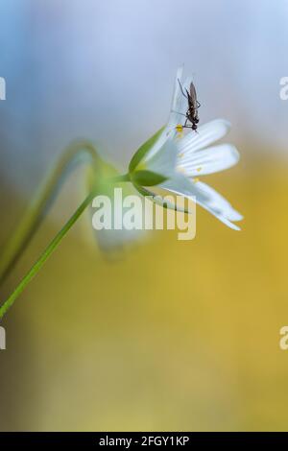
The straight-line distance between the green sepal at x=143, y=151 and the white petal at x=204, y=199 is 1.1 cm.
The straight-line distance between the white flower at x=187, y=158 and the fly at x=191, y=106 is 1.0 cm.
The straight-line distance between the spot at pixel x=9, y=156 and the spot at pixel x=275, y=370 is 5.5 cm.
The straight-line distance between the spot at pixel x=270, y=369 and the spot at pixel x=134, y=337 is 2.3 cm.
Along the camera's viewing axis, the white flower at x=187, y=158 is 10.5 cm out.
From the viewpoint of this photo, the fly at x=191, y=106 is 11.1 cm away.
